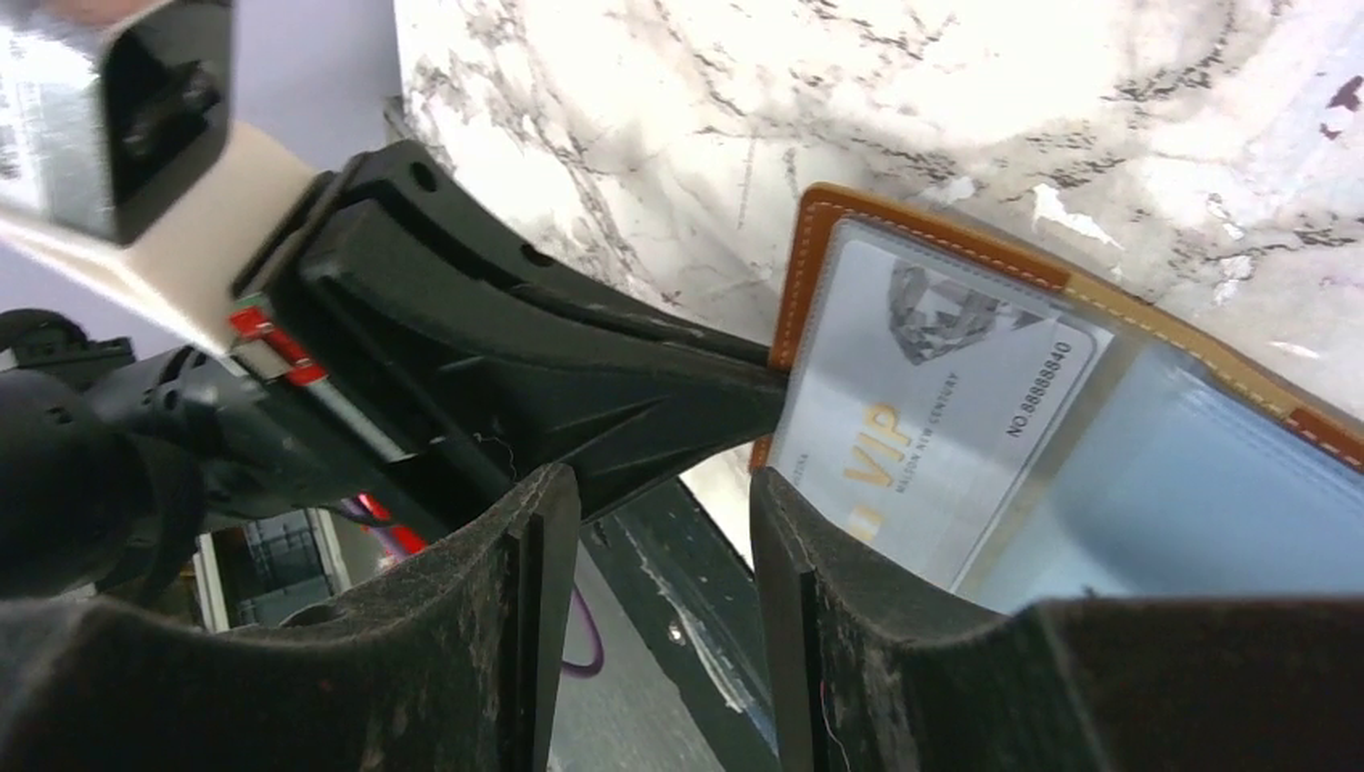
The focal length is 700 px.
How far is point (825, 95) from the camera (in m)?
0.180
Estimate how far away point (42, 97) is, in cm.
10.8
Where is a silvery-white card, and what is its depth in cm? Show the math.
Location: (949, 357)
Opposite edges: (808, 328), (1029, 463)
Apparent size = √((1029 − 808)² + (463 − 328)²) = 259 px
Actual size ≈ 5.7 cm
Distance = focal length × actual size / apparent size = 700 × 5.7 / 259 = 15.4 cm
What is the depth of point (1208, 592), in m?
0.127
